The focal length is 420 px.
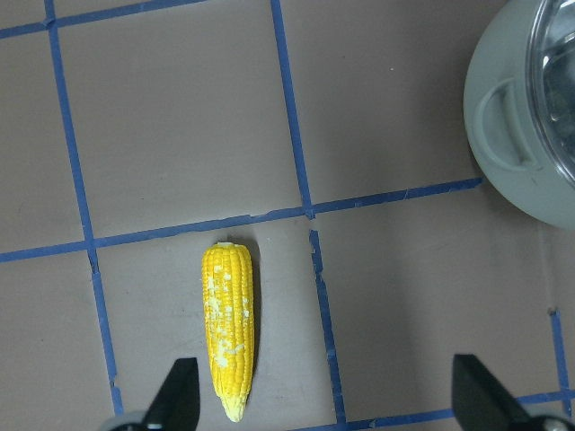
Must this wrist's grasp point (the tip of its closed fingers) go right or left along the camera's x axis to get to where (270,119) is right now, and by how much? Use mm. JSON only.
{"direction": "left", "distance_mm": 34}

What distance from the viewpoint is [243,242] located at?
44.6 cm

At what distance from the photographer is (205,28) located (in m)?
0.437

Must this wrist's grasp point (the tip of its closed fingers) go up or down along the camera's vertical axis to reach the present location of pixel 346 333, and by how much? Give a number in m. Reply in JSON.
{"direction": "down", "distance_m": 0.069}

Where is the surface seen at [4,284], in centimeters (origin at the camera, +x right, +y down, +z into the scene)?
(-31.7, 7.7, 45.7)

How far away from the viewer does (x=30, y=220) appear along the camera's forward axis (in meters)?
0.453

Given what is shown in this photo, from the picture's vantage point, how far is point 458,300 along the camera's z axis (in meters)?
0.441

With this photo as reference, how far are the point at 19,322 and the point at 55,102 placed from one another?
0.245 m

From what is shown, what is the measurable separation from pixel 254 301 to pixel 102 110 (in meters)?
0.262

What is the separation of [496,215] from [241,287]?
0.274 metres

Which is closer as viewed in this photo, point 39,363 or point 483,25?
point 483,25

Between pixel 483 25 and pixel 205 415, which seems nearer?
pixel 483 25

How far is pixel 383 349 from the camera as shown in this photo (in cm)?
44.6

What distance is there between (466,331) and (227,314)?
0.253 metres

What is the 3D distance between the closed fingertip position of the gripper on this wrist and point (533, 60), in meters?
0.274

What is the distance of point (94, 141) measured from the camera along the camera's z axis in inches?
17.59

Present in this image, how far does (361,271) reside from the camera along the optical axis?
1.453 feet

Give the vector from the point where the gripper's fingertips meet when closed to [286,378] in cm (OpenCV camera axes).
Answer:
(-1.8, 11.9, 29.1)

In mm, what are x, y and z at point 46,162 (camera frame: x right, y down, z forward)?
(-266, -56, 450)

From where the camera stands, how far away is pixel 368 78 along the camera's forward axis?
433mm

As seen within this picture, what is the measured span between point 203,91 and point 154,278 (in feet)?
0.685

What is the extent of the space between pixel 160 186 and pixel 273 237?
134 millimetres

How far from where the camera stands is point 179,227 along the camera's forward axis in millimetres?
448

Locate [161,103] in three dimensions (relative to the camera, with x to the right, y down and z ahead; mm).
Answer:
(-139, -119, 442)
